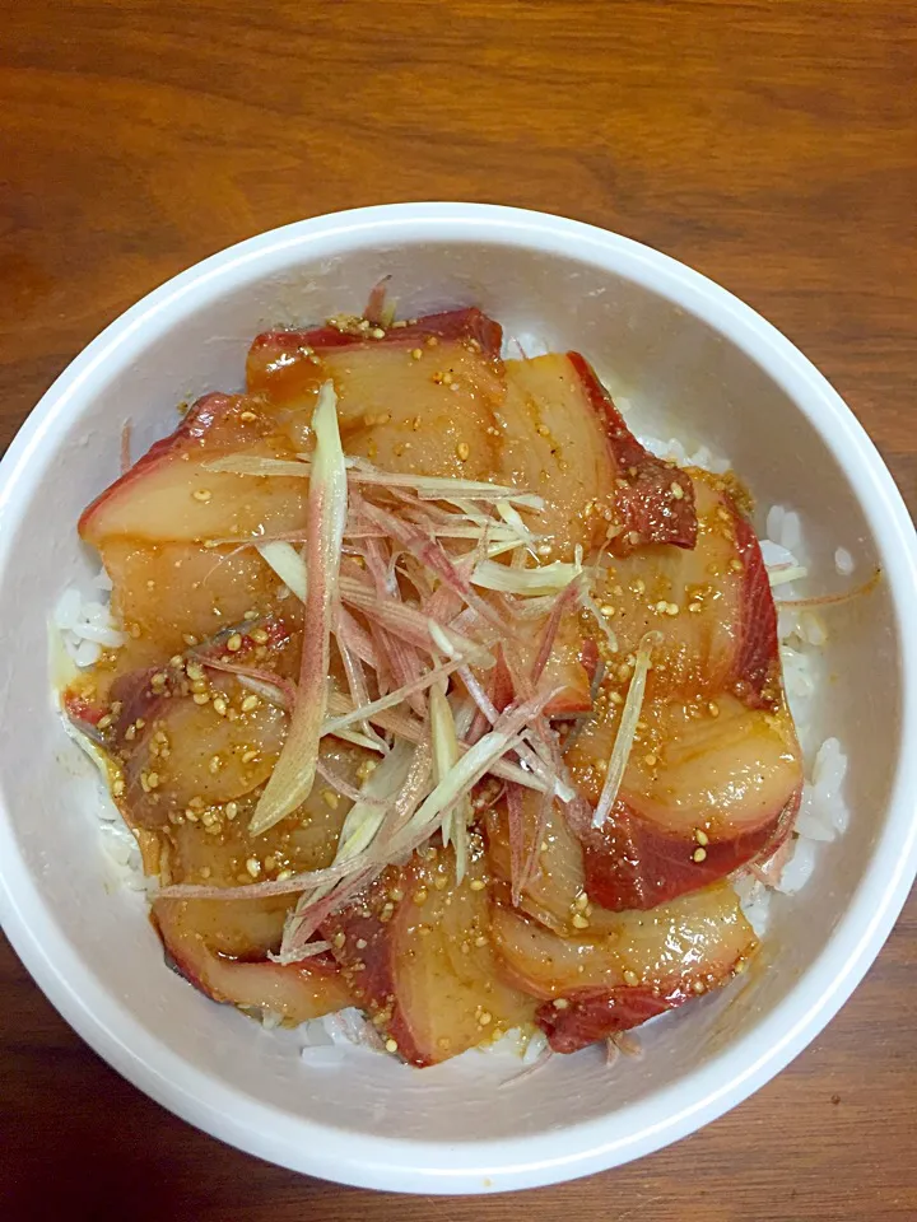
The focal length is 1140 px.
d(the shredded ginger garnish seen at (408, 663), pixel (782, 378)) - 3.2 in.
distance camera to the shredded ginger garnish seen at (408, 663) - 6.9 in.
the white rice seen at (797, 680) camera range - 8.4 in.
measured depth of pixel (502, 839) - 7.2 in.
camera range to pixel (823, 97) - 9.4 in.
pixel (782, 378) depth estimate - 7.7 in.
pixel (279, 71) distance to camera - 9.1 in.
